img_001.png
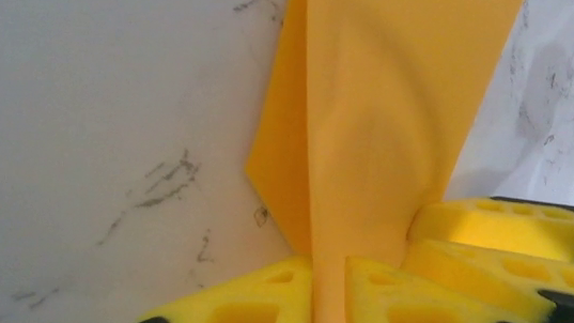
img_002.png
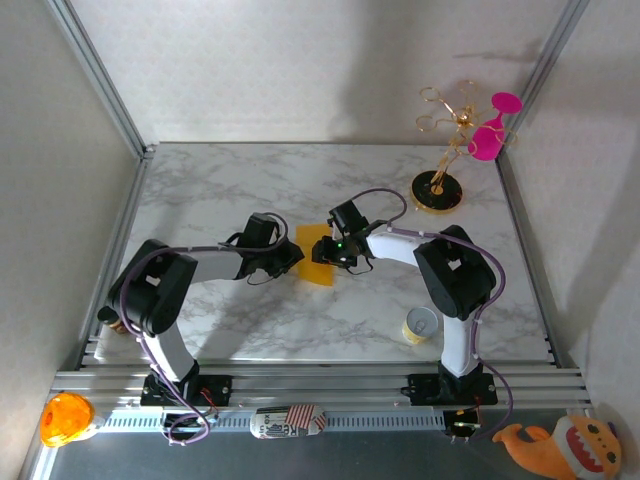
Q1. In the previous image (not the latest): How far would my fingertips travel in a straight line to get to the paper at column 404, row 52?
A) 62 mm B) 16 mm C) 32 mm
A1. A

